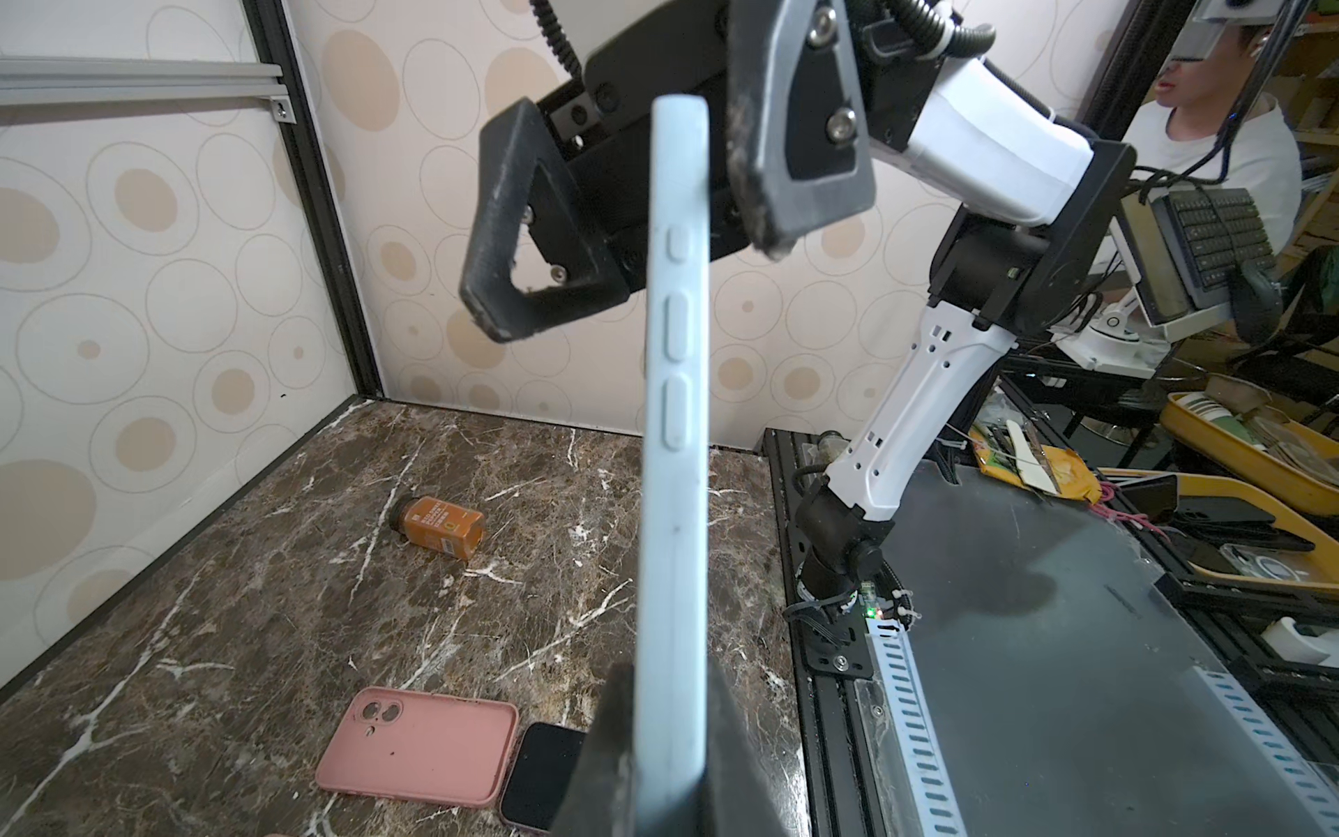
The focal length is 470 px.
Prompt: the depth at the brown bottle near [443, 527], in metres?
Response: I'd estimate 0.543 metres.

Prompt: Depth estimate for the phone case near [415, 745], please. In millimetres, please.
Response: Estimated at 405 millimetres.

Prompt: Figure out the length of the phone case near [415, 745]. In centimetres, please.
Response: 15.1 centimetres, roughly.

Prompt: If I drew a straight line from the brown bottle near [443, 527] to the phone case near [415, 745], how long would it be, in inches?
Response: Approximately 8.1 inches.

